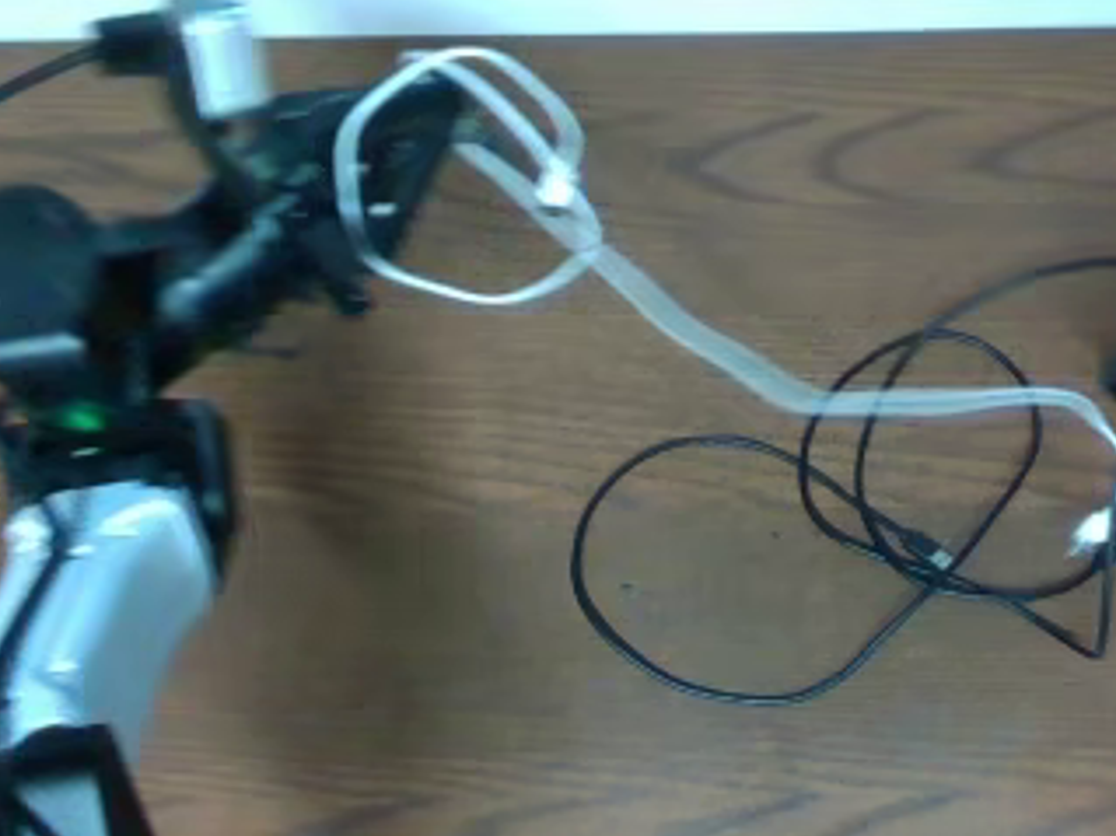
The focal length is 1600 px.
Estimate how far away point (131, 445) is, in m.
0.657
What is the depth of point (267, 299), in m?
0.680
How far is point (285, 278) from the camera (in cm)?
67.7
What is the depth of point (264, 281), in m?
0.672
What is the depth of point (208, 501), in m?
0.656
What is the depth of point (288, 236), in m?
0.642
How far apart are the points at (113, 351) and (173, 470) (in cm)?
5.0
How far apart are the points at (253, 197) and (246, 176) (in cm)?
1.9
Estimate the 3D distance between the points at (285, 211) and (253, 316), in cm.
6.3
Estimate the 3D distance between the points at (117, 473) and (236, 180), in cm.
13.1
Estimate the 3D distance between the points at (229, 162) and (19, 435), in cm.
14.3
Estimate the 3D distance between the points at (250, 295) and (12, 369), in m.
0.118
